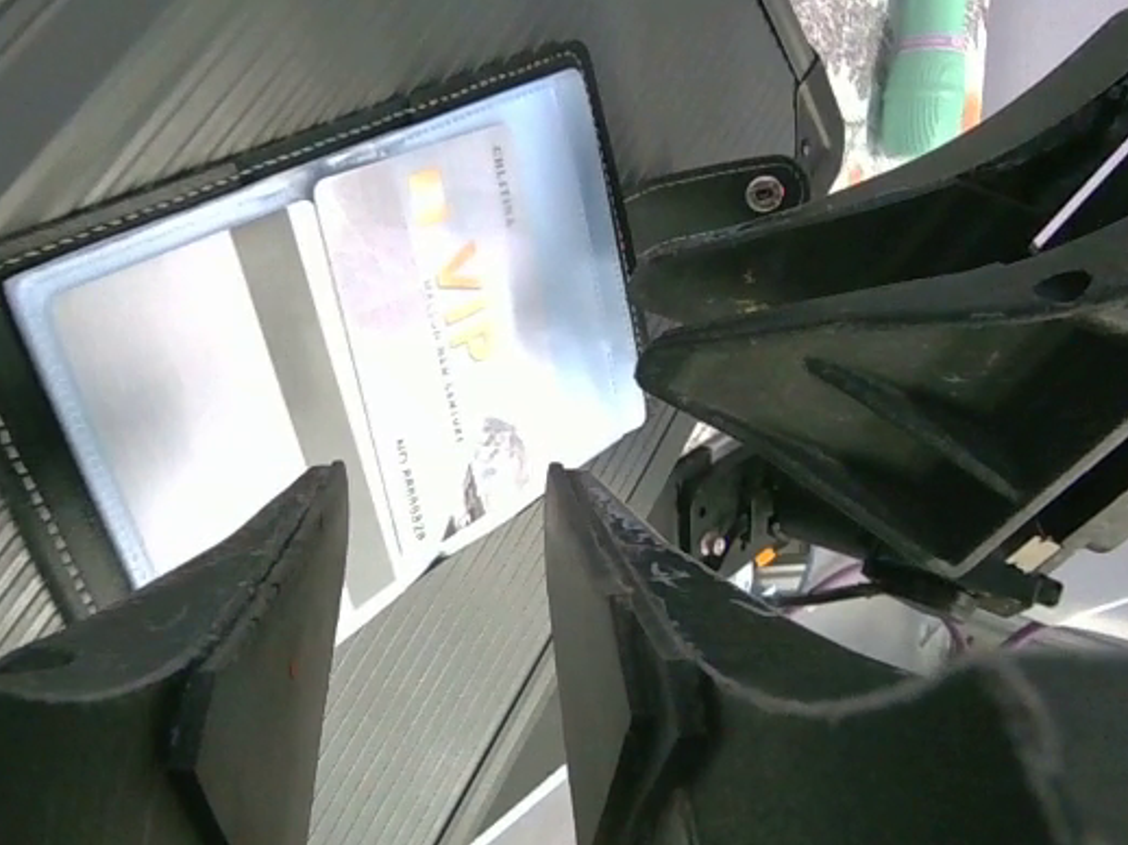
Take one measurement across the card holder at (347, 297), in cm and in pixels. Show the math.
Physical span ≈ 9.7 cm
Edge pixels: (243, 155), (400, 591)
Span in the image = √((400 - 243)² + (591 - 155)²) = 463 px
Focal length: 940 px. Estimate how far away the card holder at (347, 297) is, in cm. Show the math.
Distance from the camera = focal length · physical span / span in the image = 940 · 9.7 / 463 = 19.7 cm
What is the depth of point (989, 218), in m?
0.202
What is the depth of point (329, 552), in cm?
12.0
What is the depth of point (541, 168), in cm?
21.5
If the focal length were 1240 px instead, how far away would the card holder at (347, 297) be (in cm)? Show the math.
Distance from the camera = focal length · physical span / span in the image = 1240 · 9.7 / 463 = 26.0 cm
